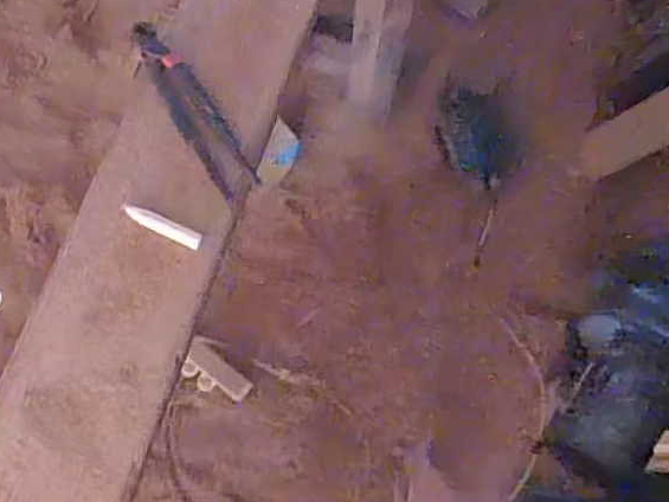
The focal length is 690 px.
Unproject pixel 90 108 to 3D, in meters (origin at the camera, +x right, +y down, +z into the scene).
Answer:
(-0.582, -0.339, 1.550)

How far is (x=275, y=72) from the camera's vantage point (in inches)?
68.00

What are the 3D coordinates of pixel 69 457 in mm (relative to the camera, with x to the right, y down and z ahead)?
(-227, 173, 567)

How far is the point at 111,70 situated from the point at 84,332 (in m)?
1.090

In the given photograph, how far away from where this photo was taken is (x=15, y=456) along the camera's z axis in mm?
561

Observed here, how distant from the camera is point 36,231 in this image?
4.605 ft

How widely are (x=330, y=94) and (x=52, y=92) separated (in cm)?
67.7

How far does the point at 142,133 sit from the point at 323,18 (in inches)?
28.26

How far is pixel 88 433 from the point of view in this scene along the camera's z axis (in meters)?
0.575

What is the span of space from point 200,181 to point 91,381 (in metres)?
0.215

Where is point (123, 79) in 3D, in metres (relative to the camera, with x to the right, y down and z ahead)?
(-0.524, -0.421, 1.615)

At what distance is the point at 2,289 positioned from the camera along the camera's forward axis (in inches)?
52.98

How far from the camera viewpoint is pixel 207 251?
2.117 ft

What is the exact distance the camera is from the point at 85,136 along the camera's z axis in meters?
1.460

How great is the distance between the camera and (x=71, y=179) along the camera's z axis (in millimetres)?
1447

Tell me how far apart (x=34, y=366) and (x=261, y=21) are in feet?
4.005

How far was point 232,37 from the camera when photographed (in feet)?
5.460

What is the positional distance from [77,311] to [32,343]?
48mm
